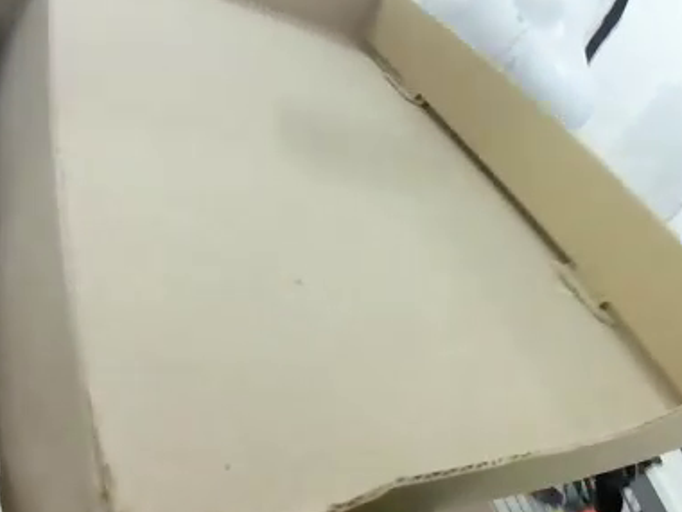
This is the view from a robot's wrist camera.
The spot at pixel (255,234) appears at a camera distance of 8 inches.
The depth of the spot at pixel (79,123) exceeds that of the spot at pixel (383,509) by 3 inches.
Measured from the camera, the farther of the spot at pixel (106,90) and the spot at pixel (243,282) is the spot at pixel (106,90).
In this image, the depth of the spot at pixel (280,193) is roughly 9 inches.
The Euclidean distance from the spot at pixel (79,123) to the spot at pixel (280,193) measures 3 inches.
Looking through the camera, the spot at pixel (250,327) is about 7 inches away.
